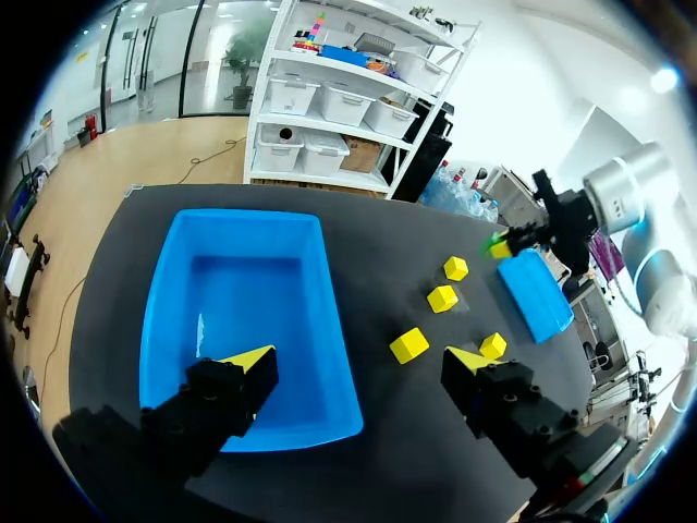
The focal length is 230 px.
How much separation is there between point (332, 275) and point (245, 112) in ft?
9.481

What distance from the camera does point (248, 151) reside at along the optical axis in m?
1.179

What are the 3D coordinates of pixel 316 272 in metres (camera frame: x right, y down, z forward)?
(-0.044, 0.007, 0.231)

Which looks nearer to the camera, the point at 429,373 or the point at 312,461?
the point at 312,461

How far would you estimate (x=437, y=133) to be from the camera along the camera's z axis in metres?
1.533

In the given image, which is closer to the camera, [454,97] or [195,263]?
[195,263]

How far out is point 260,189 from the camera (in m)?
0.359

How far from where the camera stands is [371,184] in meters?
1.662

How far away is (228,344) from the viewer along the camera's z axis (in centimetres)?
19.9

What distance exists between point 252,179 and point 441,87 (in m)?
1.460

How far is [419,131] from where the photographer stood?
1376mm

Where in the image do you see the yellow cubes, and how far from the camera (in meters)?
[411, 344], 0.248 meters

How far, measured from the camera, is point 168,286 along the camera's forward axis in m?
0.162

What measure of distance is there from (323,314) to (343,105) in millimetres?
1357

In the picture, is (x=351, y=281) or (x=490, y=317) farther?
(x=490, y=317)

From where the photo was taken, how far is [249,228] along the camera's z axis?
237 millimetres

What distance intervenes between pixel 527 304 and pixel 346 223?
425 mm

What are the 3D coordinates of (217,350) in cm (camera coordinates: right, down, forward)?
(-14.5, 8.6, 19.1)
